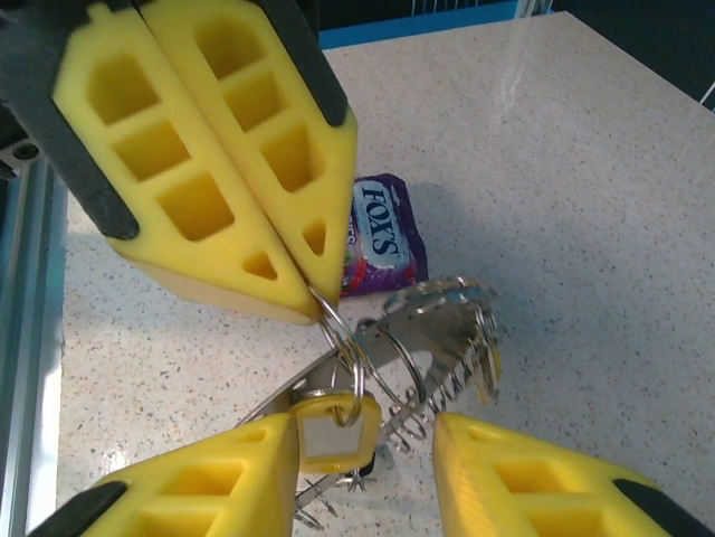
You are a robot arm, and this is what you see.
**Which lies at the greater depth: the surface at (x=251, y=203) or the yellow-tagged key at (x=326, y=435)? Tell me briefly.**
That's the yellow-tagged key at (x=326, y=435).

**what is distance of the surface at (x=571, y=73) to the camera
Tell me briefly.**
Depth: 21.9 inches.

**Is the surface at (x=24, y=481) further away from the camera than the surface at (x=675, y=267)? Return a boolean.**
False

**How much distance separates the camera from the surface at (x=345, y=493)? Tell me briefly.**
10.3 inches from the camera.

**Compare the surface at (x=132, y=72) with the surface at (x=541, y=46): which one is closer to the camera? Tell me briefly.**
The closer one is the surface at (x=132, y=72).

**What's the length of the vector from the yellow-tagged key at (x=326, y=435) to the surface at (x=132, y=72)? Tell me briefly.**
Estimated: 3.3 inches.

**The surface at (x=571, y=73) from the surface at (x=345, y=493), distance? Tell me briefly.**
~22.2 inches

